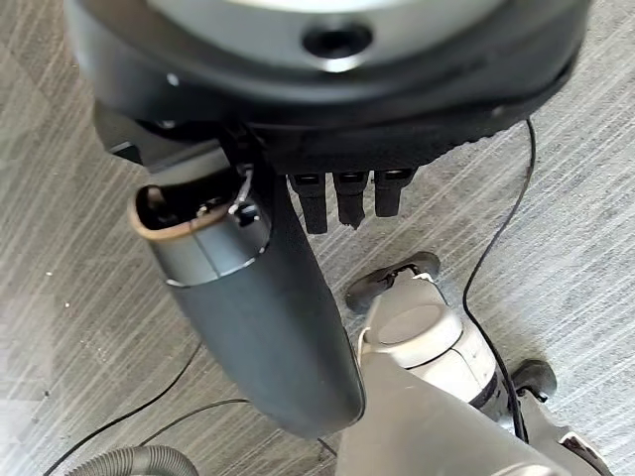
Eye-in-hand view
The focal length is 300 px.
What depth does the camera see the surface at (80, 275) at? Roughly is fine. 0.82 m.
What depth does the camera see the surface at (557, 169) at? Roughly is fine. 0.49 m.
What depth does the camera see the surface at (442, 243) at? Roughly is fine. 0.55 m.
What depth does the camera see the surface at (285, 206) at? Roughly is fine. 0.07 m.
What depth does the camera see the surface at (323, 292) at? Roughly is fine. 0.09 m.
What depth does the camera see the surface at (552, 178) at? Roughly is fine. 0.49 m.
